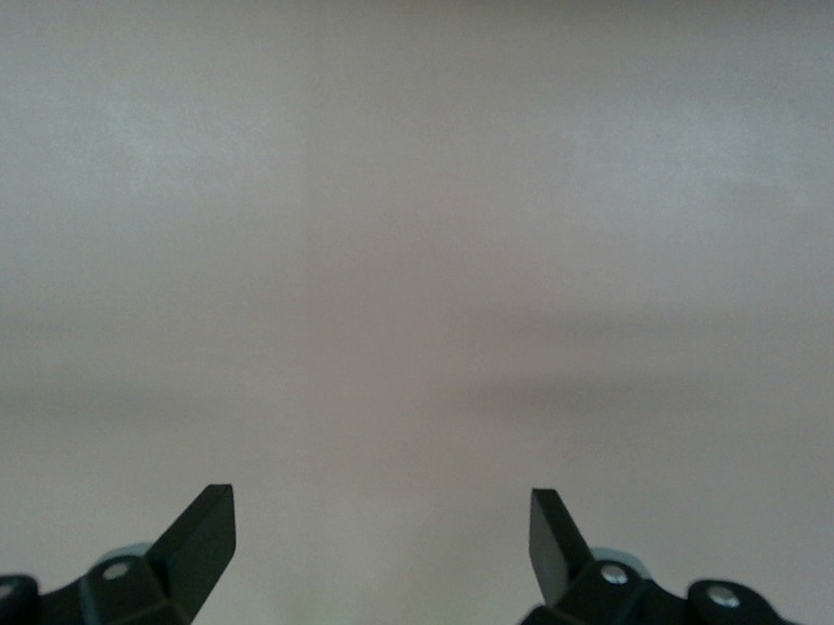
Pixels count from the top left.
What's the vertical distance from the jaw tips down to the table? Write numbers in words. Forty-one centimetres.
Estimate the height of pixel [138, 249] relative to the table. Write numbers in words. Zero centimetres.
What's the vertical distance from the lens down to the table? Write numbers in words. Fifty-six centimetres.
